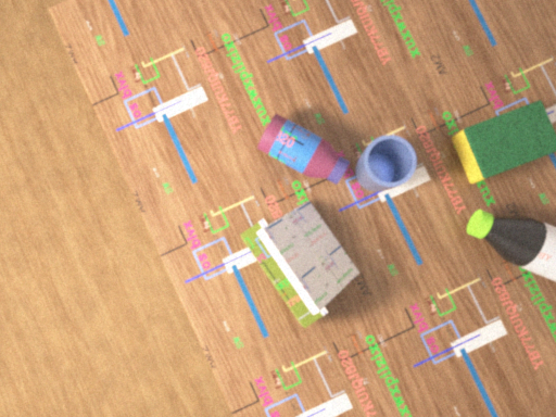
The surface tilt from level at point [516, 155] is 0°.
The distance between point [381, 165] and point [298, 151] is 11.1 cm.
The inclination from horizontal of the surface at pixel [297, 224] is 44°.
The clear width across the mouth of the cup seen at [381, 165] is 4.8 cm.
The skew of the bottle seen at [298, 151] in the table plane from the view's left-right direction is 29°.
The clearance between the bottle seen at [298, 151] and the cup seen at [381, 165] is 1.1 cm.
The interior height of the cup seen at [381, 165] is 5.3 cm.
